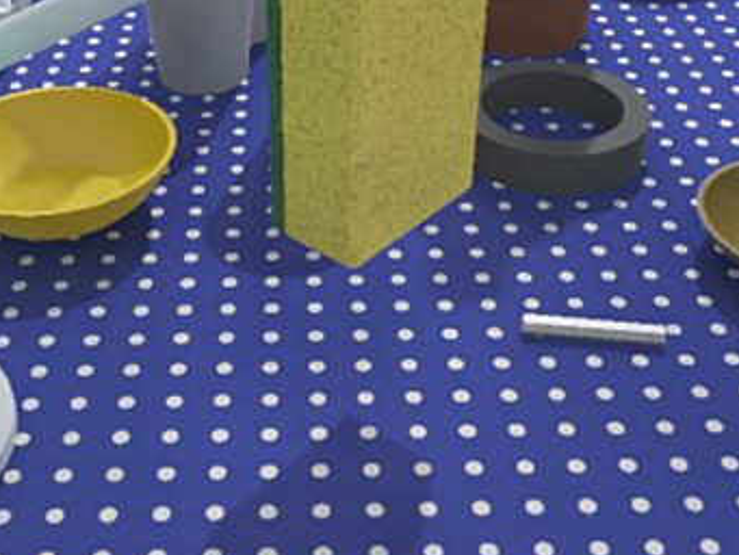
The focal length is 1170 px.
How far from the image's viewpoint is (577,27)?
72.8 cm

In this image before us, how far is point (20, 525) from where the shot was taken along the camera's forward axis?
425mm

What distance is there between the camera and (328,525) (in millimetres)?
429

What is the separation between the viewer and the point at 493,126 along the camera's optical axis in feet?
1.99

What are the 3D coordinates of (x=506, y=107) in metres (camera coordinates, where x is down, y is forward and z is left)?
(-0.097, 0.665, -0.077)

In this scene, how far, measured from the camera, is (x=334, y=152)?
39.5cm

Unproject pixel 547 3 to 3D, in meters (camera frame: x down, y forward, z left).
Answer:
(-0.165, 0.703, -0.107)

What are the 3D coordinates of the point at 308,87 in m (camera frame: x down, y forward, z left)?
(-0.063, 0.388, 0.020)

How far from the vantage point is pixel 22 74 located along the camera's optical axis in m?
0.69

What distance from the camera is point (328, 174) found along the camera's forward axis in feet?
1.32

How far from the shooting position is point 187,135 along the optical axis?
64.2 centimetres

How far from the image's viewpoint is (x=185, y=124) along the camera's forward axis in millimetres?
651
